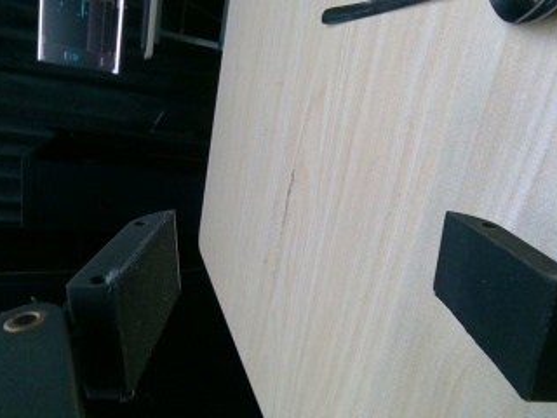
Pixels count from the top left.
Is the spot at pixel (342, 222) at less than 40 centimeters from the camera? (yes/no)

Yes

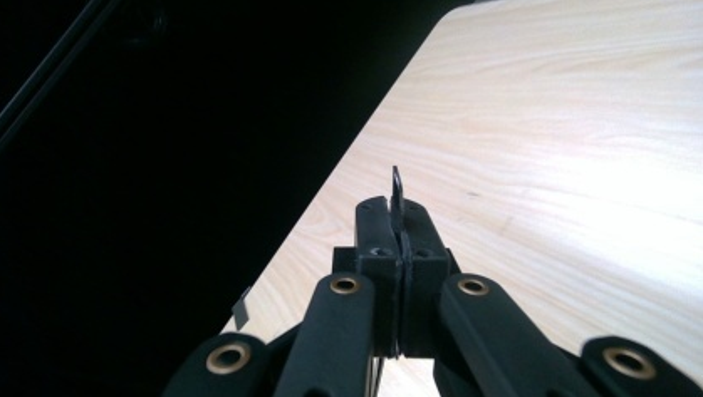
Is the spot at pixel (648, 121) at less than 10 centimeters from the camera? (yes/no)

No

